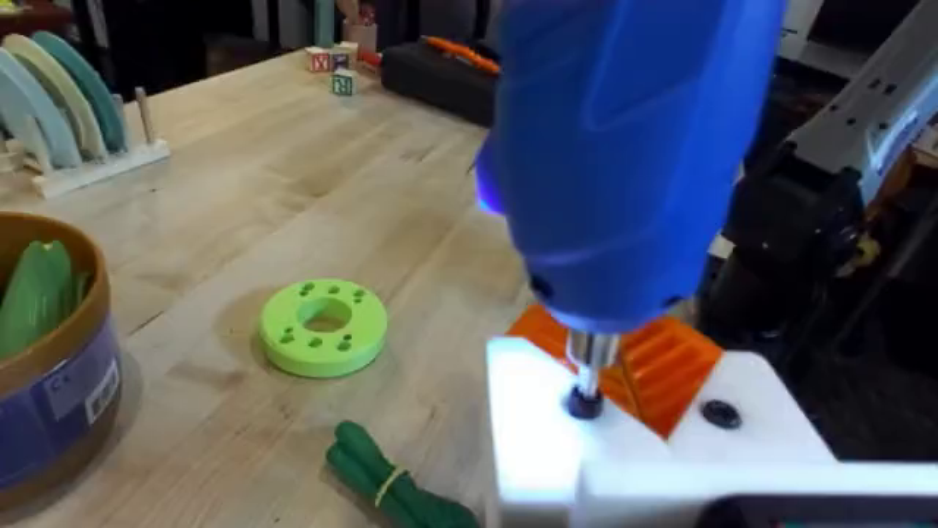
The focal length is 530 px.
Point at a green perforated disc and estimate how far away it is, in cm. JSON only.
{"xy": [324, 316], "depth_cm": 40.7}
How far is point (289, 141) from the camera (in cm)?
65.8
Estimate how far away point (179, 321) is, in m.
0.388
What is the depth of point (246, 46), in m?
2.764
